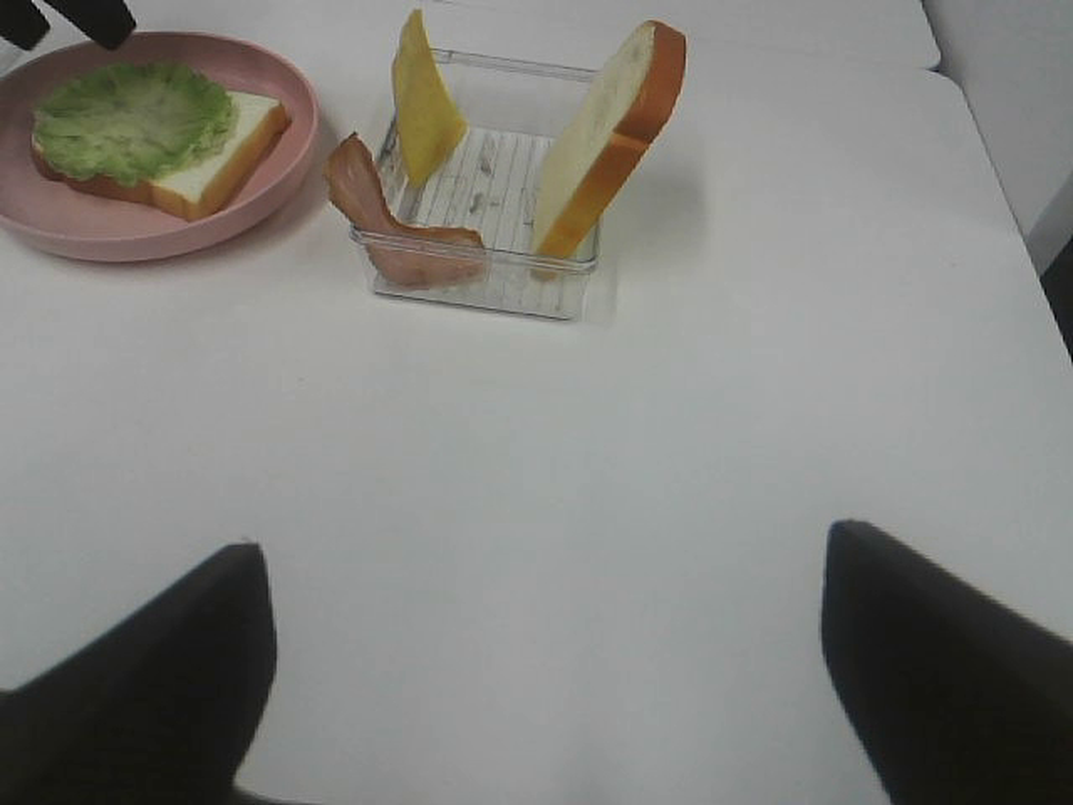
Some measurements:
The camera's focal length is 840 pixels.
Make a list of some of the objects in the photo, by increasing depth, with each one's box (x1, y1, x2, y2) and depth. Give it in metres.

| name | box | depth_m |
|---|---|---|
| bread slice | [531, 20, 686, 257] | 0.413 |
| brown bacon slice | [324, 134, 488, 288] | 0.431 |
| bread slice | [32, 91, 290, 220] | 0.483 |
| pink plate | [0, 32, 319, 262] | 0.488 |
| green lettuce leaf | [34, 62, 236, 186] | 0.509 |
| yellow cheese slice | [392, 10, 468, 184] | 0.533 |
| clear plastic basket | [352, 50, 600, 319] | 0.573 |

